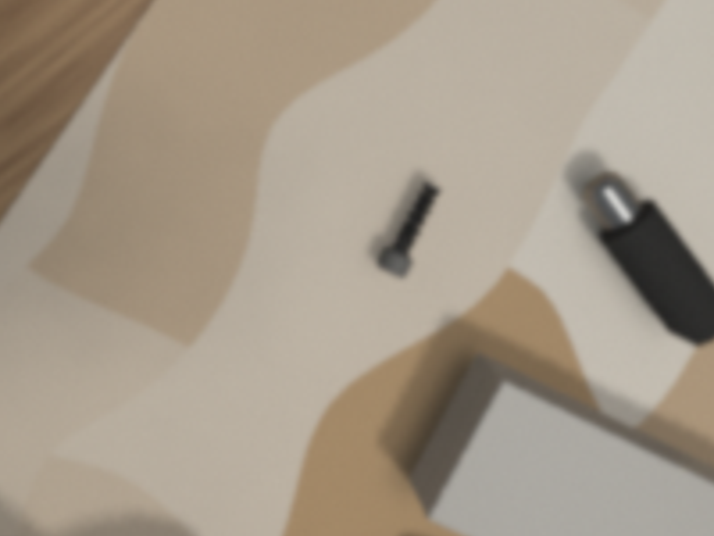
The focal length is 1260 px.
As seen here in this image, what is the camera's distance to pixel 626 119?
359mm

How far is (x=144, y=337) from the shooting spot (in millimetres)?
353

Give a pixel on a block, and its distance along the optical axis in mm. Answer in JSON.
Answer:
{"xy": [622, 516], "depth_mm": 350}

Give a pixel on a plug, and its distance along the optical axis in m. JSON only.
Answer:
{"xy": [658, 262], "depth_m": 0.349}

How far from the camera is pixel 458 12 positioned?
347 mm

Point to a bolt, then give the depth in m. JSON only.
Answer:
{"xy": [408, 234], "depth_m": 0.351}

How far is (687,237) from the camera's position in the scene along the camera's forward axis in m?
0.37

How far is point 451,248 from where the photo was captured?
0.36m

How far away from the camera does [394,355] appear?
36.4 centimetres
